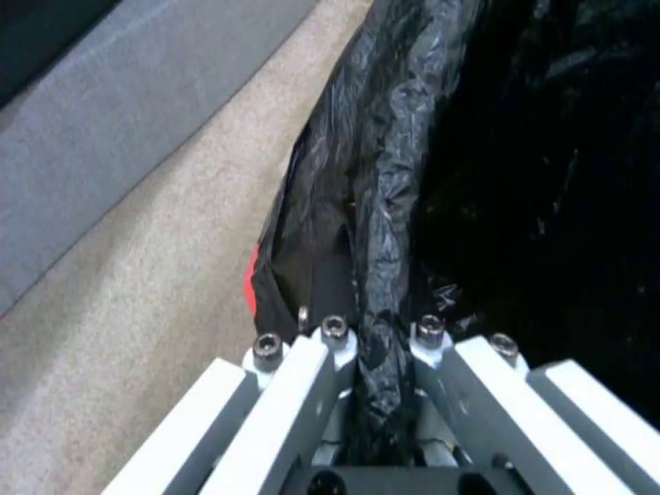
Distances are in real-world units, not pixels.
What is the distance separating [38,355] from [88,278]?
8.8 cm

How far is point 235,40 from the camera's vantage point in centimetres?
56.4

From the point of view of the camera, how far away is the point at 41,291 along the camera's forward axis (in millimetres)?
447

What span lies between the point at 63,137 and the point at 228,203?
21.1 centimetres

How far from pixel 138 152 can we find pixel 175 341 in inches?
8.83

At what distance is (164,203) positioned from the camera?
0.521 meters

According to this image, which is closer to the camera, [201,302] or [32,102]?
[32,102]

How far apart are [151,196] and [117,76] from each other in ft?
0.473

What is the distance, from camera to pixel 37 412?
15.38 inches

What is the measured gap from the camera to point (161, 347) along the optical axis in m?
0.431

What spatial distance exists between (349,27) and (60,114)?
55.1 cm

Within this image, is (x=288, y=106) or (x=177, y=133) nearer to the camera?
(x=177, y=133)

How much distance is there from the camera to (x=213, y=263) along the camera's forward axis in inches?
19.07

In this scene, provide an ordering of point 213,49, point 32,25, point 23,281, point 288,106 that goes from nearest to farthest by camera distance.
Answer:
point 32,25 < point 23,281 < point 213,49 < point 288,106

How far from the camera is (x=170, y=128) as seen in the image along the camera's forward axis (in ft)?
1.747

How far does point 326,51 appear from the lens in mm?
690

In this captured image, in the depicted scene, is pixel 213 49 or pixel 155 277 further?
pixel 213 49

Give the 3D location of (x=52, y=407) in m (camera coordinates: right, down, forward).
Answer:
(-0.328, 0.142, 0.394)

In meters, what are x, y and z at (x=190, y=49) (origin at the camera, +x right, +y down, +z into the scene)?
(-0.207, -0.220, 0.496)

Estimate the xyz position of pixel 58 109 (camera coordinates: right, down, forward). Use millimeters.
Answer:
(-310, -118, 381)

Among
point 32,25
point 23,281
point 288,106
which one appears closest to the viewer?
point 32,25

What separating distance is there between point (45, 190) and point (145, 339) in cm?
18.0

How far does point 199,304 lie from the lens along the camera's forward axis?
459mm
